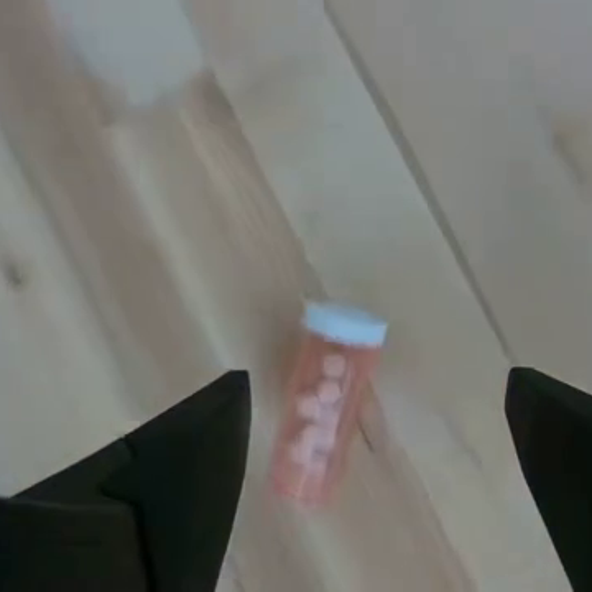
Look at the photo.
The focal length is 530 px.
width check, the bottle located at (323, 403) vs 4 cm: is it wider no
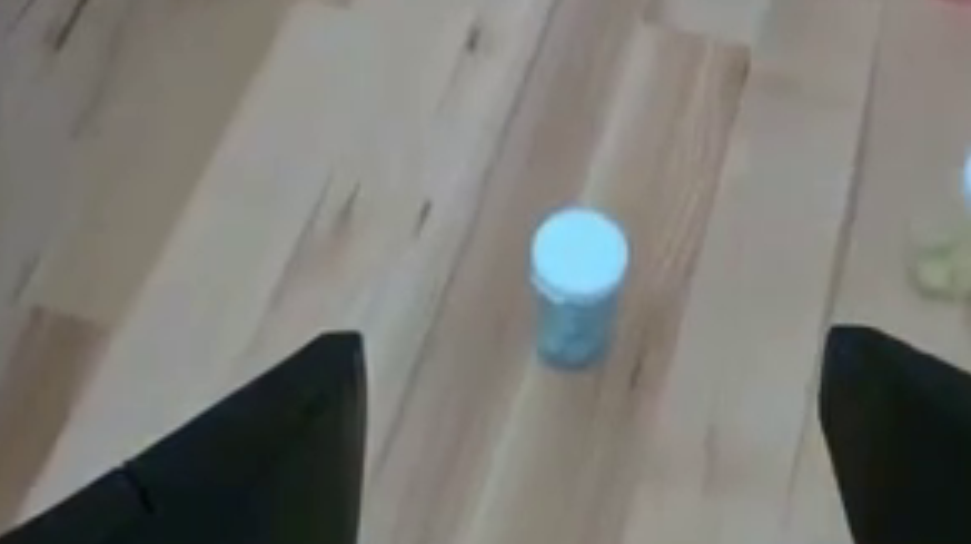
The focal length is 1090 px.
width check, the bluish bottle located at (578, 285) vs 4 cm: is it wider no
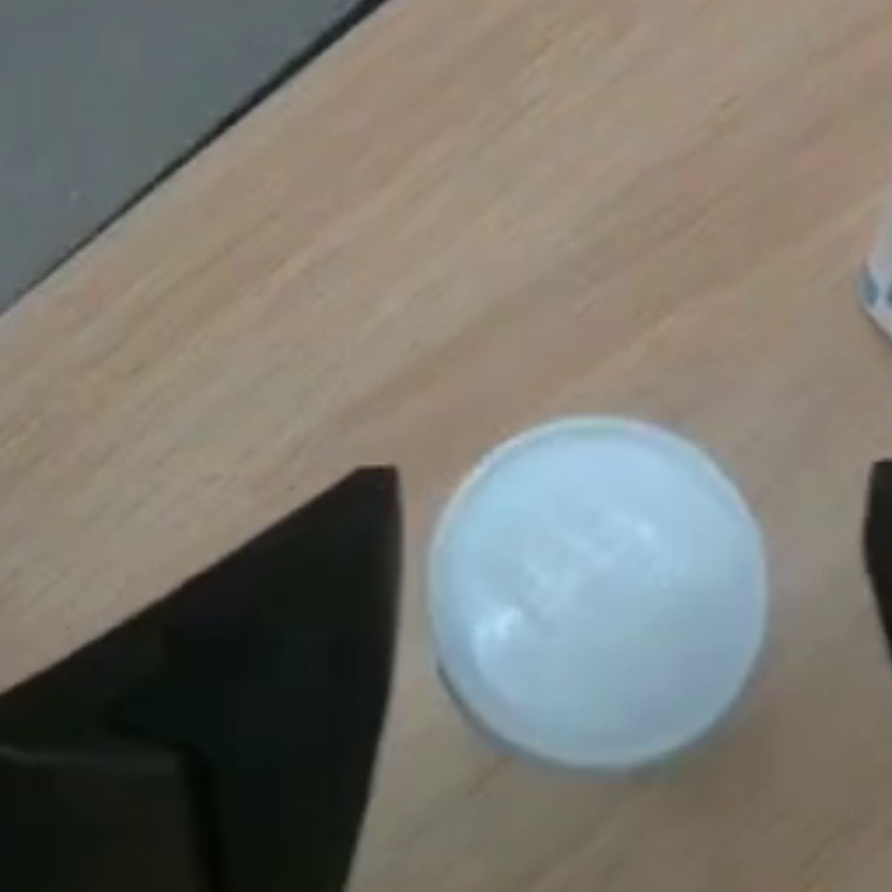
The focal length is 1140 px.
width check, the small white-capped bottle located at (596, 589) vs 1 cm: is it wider yes
